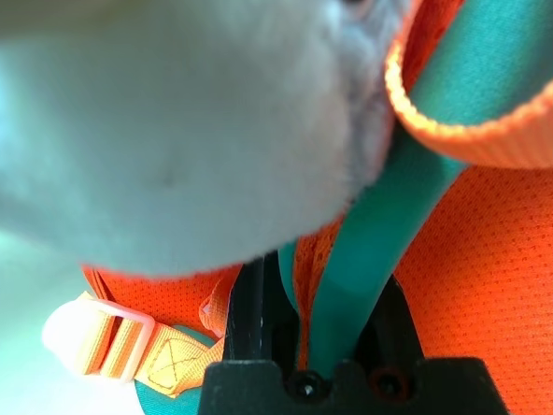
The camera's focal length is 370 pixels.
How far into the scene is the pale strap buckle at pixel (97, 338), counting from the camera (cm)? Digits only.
13.5
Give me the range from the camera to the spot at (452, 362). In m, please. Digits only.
0.068
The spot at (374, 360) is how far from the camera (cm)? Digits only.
7.9
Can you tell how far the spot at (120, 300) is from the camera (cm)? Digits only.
14.1
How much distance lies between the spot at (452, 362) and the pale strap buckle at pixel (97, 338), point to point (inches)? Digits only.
4.8
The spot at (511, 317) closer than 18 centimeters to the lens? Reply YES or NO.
YES
